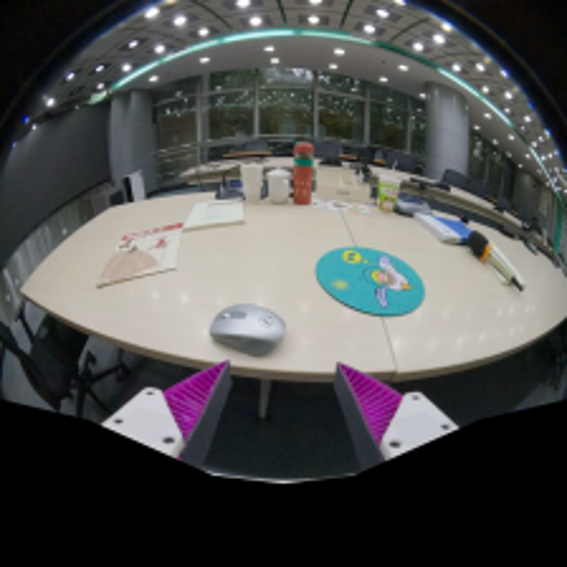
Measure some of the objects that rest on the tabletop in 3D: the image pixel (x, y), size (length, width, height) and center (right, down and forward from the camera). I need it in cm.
silver computer mouse: [254, 330], [8.9, 5.4, 3.4], [-4.4, 6.0, 27.4] cm

